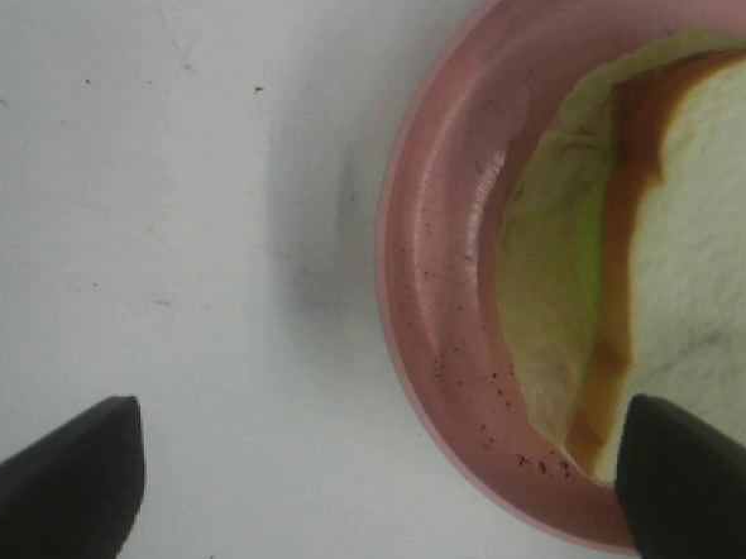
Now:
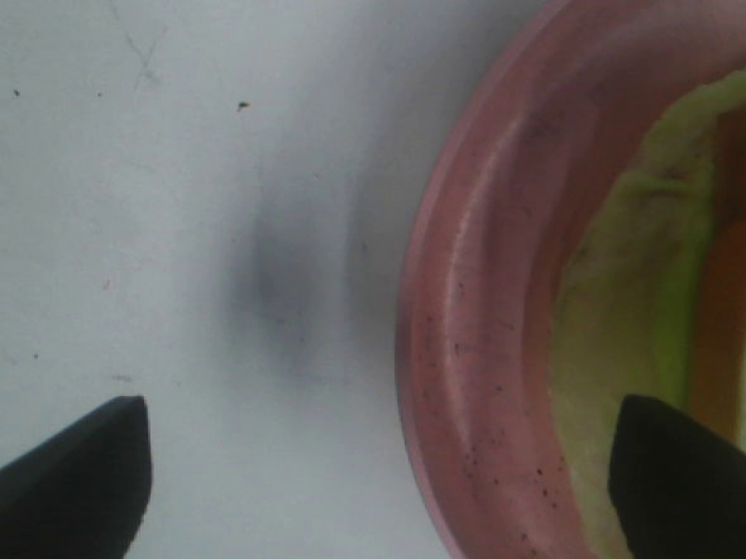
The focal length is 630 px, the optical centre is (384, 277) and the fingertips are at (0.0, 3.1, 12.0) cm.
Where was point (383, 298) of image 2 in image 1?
[368, 238]
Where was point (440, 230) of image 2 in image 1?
[408, 180]
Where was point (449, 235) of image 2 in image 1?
[415, 185]
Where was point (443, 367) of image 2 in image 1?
[414, 289]
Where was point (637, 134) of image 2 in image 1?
[556, 103]
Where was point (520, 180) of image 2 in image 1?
[471, 142]
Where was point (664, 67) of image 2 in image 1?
[577, 54]
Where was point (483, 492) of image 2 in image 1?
[450, 390]
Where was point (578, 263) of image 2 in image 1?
[515, 202]
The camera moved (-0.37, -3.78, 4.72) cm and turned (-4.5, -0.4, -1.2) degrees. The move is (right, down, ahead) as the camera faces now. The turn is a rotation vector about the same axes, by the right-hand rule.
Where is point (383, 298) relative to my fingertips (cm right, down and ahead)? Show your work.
Match in image 1: (368, 238)
Lens distortion: small
With the camera's turn undone = (368, 238) rotated by (4.5, 0.4, 1.2) degrees = (374, 188)
Shift in y = 188 - 298 = -110 px
Pixels from centre = 188 - 277 = -89 px
Depth = (focal length × move down - pixels from centre × move ahead) / shift = (630 × (-3.78) - (-89) × 4.72) / (-110) = (-2381.4 - (-420.08)) / (-110) = -1961.32 / (-110) = 17.8 cm
Right of the camera = (x - centre x) × depth / focal length = (383 - 384) × 17.8 / 630 = 0.0 cm
Down from the camera = (y - centre y) × depth / focal length = (298 - 277) × 17.8 / 630 = 0.6 cm
Offset = (right, down, depth) - fingertips = (0.0, 0.6, 17.8) - (0.0, 3.1, 12.0) = (0.0, -2.5, 5.8) cm
If I closed now, would that point be between the fingertips? no
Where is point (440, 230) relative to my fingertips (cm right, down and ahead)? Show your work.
Match in image 1: (408, 180)
Lens distortion: small
With the camera's turn undone = (408, 180) rotated by (4.5, 0.4, 1.2) degrees = (415, 129)
Shift in y = 129 - 230 = -101 px
Pixels from centre = 129 - 277 = -148 px
Depth = (focal length × move down - pixels from centre × move ahead) / shift = (630 × (-3.78) - (-148) × 4.72) / (-101) = (-2381.4 - (-698.56)) / (-101) = -1682.84 / (-101) = 16.7 cm
Right of the camera = (x - centre x) × depth / focal length = (440 - 384) × 16.7 / 630 = 1.5 cm
Down from the camera = (y - centre y) × depth / focal length = (230 - 277) × 16.7 / 630 = -1.2 cm
Offset = (right, down, depth) - fingertips = (1.5, -1.2, 16.7) - (0.0, 3.1, 12.0) = (1.5, -4.3, 4.7) cm
If I closed now, would that point be between the fingertips? no
